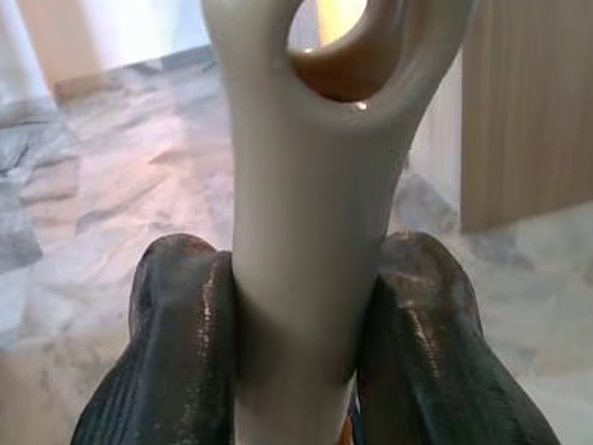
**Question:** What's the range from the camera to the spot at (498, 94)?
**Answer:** 124.4cm

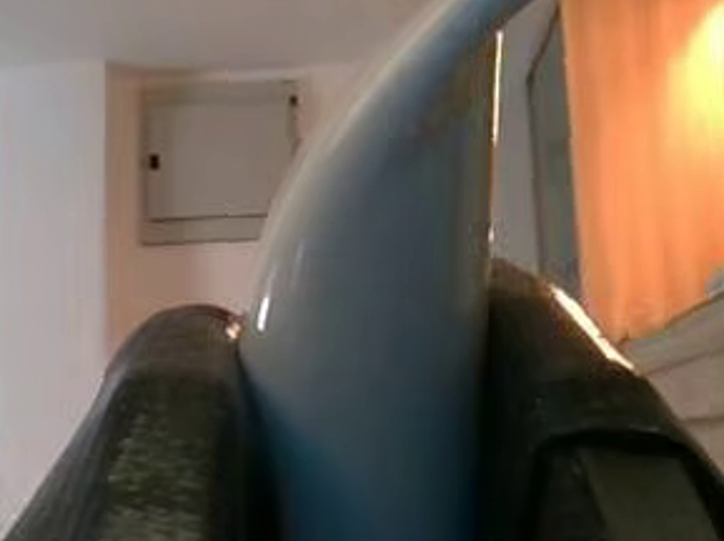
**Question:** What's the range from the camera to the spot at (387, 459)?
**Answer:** 7.6cm

